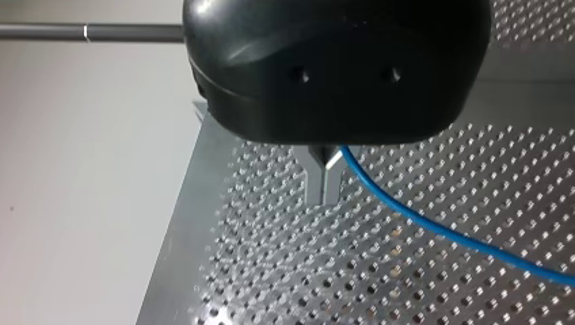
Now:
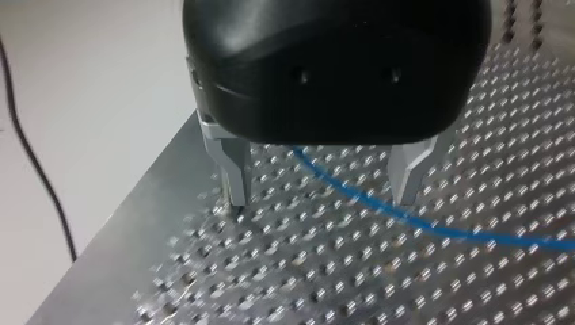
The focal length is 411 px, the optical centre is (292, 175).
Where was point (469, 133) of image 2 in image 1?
[391, 245]
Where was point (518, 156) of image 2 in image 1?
[437, 261]
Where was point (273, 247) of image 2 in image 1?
out of view
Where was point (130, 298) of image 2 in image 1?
out of view
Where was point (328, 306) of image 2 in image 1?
out of view
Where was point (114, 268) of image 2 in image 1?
out of view
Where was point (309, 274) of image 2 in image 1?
out of view
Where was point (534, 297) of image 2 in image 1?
out of view
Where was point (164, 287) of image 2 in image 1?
out of view
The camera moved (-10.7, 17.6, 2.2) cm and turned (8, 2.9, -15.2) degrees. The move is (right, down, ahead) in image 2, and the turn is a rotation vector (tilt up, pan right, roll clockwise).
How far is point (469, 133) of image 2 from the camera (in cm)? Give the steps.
Match in image 1: (391, 245)
Lens distortion: small
Without the rotation = (391, 245) rotated by (-8, -2.9, 15.2) degrees = (343, 326)
Parallax in y = 326 - 133 = 193 px
Pixels from centre = 326 - 175 = 151 px
Depth = (focal length × move down - pixels from centre × move ahead) / parallax = (411 × 17.6 - 151 × 2.2) / 193 = (7233.6 - 332.2) / 193 = 6901.4 / 193 = 35.8 cm
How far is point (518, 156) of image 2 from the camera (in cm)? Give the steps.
Match in image 1: (437, 261)
Lens distortion: small
Without the rotation = (437, 261) rotated by (-8, -2.9, 15.2) degrees = (384, 355)
Parallax in y = 355 - 156 = 199 px
Pixels from centre = 355 - 175 = 180 px
Depth = (focal length × move down - pixels from centre × move ahead) / parallax = (411 × 17.6 - 180 × 2.2) / 199 = (7233.6 - 396) / 199 = 6837.6 / 199 = 34.4 cm
